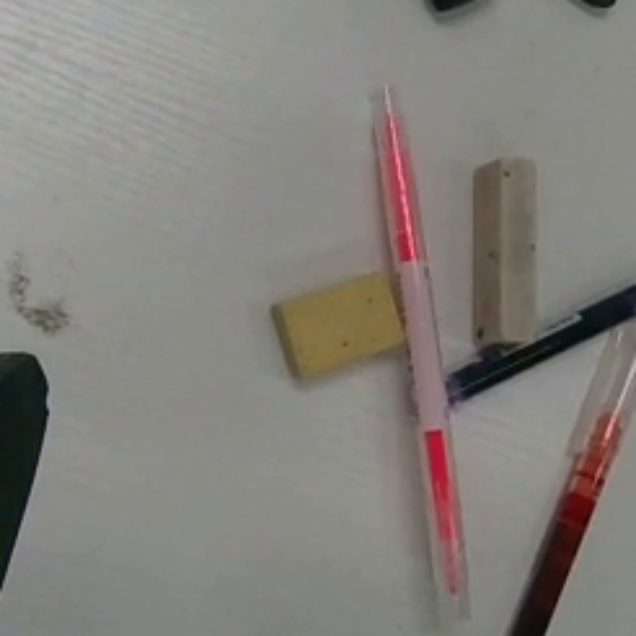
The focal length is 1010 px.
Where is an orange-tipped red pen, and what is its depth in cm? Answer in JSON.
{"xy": [559, 570], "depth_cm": 30.4}
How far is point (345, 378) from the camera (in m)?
0.29
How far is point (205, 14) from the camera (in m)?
0.29
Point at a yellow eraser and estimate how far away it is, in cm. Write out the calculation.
Position in the image: (339, 327)
Edge pixels: (280, 346), (395, 309)
Span in pixels = sqrt((395 - 280)^2 + (346 - 309)^2) = 121 px
Physical span ≈ 3.4 cm
Distance = focal length * physical span / span in pixels = 1010 * 3.4 / 121 = 28.4 cm
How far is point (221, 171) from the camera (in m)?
0.28
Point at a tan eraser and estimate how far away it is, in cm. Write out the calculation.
Position in the image: (505, 249)
Edge pixels: (505, 159), (505, 345)
Span in pixels = 345 - 159 = 186 px
Physical span ≈ 5.4 cm
Distance = focal length * physical span / span in pixels = 1010 * 5.4 / 186 = 29.3 cm
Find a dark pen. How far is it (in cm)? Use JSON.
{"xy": [585, 327], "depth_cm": 31.4}
